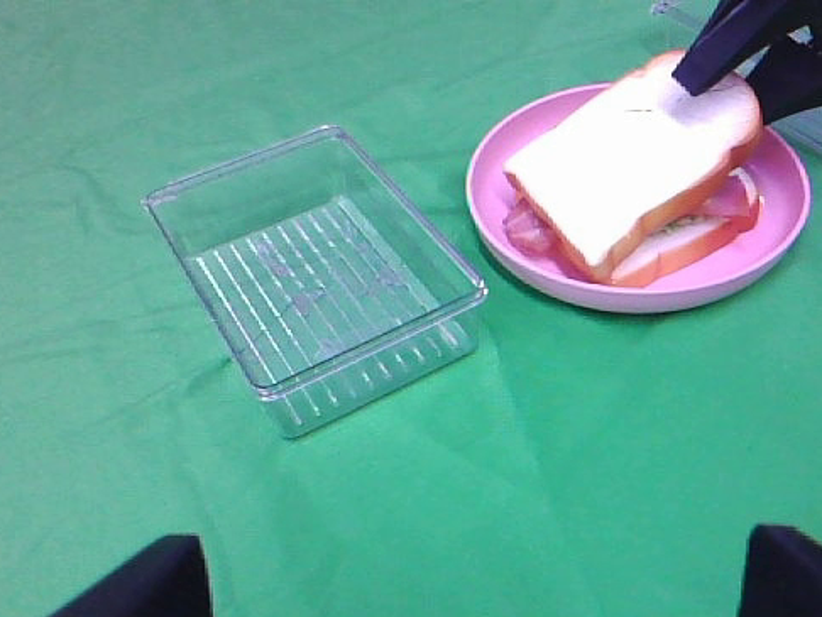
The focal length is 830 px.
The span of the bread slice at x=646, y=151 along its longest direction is 13 centimeters.
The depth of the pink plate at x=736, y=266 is 50 centimeters.
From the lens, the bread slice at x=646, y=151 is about 48 centimeters away.
